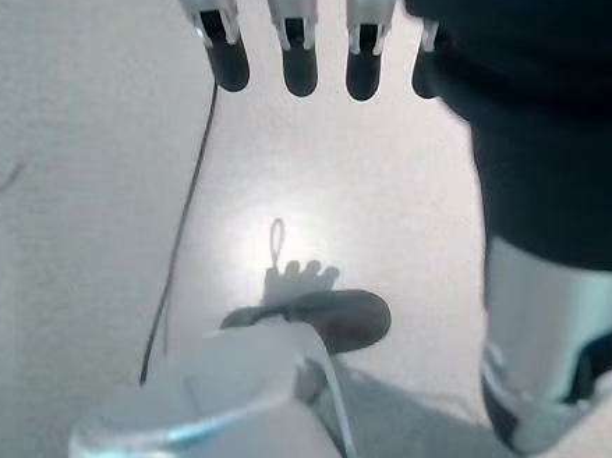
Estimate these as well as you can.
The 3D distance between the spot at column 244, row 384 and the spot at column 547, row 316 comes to 20 centimeters.
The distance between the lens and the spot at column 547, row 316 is 9 centimeters.
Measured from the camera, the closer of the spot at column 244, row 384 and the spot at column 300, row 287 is the spot at column 244, row 384.
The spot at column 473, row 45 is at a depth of 7 centimeters.
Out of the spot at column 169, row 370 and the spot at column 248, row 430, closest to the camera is the spot at column 248, row 430.
